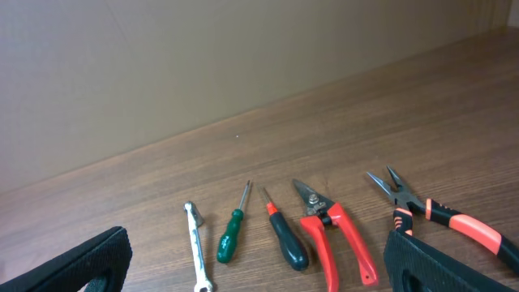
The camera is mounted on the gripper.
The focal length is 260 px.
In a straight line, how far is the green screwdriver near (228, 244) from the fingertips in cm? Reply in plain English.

I estimate 22.2 cm.

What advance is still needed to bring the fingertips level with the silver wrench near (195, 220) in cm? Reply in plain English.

About 20.8 cm along the axis.

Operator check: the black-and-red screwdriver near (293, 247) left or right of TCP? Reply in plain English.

Right.

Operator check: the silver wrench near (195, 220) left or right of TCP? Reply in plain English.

Left, that's it.

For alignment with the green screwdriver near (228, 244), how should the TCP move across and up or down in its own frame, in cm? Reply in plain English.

It's 3.4 cm to the left and 15.7 cm down in the gripper's frame.

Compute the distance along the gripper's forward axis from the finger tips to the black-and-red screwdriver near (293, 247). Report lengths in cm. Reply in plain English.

12.8 cm ahead.

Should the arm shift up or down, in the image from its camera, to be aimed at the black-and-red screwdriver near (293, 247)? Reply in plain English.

I'd say down.

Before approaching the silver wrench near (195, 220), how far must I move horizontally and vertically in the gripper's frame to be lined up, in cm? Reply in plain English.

The in-plane displacement from the gripper axis to the silver wrench near (195, 220) amounts to 8.4 cm to the left and 16.8 cm down.

